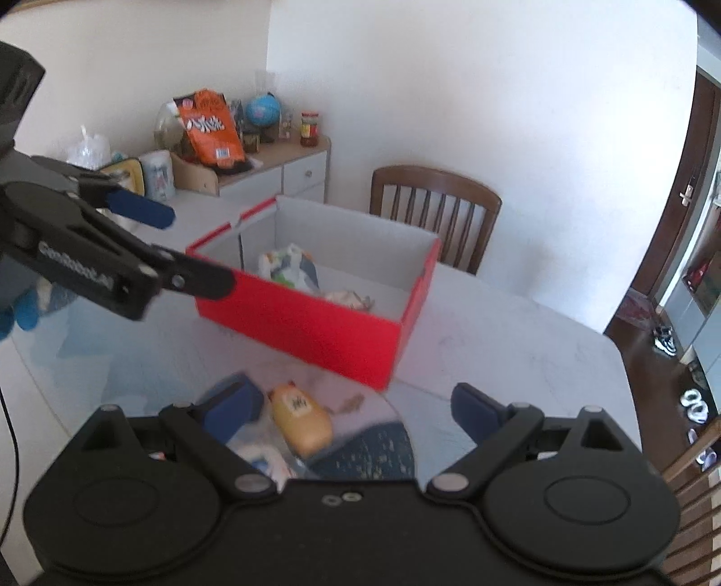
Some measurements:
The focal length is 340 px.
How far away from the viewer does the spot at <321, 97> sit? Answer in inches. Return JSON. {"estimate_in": 43.6}
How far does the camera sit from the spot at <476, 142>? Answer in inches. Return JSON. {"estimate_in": 38.6}
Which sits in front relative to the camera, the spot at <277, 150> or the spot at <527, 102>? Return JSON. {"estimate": "spot at <527, 102>"}
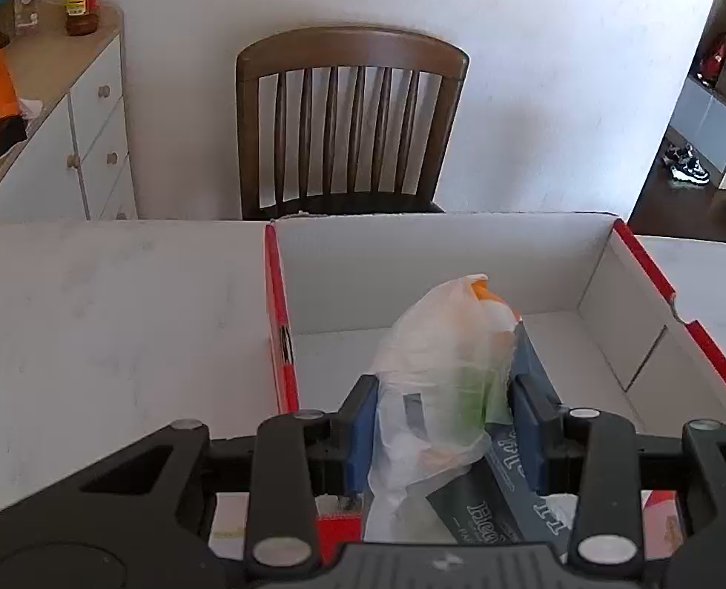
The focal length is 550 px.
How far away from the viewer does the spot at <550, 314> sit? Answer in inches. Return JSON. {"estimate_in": 18.9}
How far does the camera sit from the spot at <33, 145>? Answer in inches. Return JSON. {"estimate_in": 23.6}
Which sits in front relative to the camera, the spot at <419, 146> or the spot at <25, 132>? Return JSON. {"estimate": "spot at <25, 132>"}
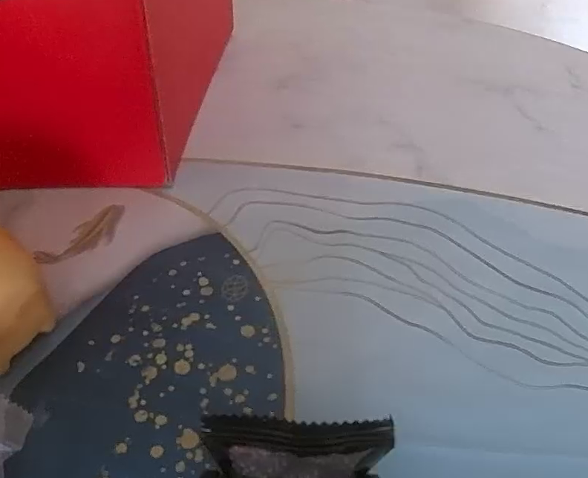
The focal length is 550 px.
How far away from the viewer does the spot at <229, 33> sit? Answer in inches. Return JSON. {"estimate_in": 15.7}
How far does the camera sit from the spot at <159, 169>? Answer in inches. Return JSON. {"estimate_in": 10.2}
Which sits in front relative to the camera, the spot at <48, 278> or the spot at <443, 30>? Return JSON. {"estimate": "spot at <48, 278>"}
